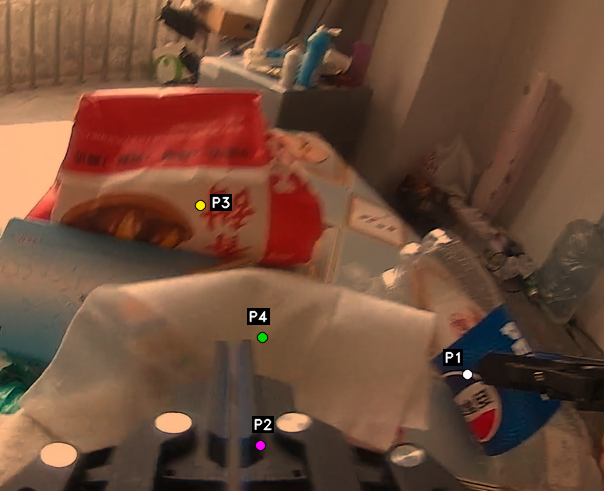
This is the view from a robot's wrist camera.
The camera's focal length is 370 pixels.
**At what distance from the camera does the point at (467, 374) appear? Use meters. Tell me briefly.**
Around 0.191m.

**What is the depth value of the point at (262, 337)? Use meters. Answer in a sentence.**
Its depth is about 0.138m.

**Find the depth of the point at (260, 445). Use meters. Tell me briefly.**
Close to 0.073m.

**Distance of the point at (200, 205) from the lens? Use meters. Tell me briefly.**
Somewhere near 0.167m.

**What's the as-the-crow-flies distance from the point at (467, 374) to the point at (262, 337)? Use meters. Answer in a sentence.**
I'd say 0.132m.

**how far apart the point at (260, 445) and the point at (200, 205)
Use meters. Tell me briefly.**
Around 0.120m.

